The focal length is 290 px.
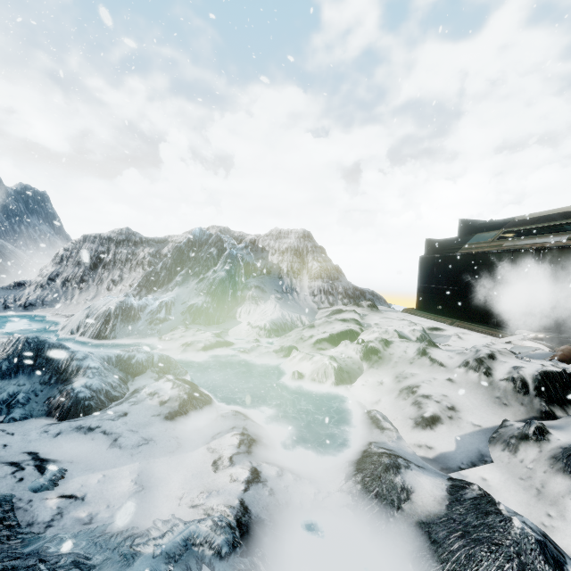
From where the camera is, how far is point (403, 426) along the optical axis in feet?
16.5

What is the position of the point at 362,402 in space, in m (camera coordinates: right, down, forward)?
(1.67, 2.53, 6.16)

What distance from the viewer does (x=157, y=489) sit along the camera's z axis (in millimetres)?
3543

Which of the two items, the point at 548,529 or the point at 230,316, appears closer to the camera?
the point at 548,529

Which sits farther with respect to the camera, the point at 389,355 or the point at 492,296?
the point at 492,296

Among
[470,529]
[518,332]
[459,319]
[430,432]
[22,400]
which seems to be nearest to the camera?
[470,529]

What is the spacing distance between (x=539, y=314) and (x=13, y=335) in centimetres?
1348

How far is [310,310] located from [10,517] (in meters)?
12.9

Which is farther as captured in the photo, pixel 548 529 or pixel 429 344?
pixel 429 344

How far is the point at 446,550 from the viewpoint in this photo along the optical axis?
2764 millimetres

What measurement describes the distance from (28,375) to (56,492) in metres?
3.27

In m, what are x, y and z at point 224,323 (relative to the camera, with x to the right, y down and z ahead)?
(-2.86, 1.78, 13.38)

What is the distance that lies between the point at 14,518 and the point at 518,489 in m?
5.74

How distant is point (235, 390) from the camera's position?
719 centimetres

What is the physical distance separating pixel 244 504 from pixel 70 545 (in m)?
1.66

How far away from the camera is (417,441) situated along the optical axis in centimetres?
461

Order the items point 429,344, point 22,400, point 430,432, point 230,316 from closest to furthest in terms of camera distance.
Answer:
point 430,432
point 22,400
point 429,344
point 230,316

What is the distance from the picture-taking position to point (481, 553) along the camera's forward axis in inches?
99.9

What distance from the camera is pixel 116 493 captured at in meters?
3.39

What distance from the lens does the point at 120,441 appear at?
4348 millimetres

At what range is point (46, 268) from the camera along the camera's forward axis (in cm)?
1797

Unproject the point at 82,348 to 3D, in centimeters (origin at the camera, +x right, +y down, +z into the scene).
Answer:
(-710, 220, 998)

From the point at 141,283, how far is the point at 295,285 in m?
8.38
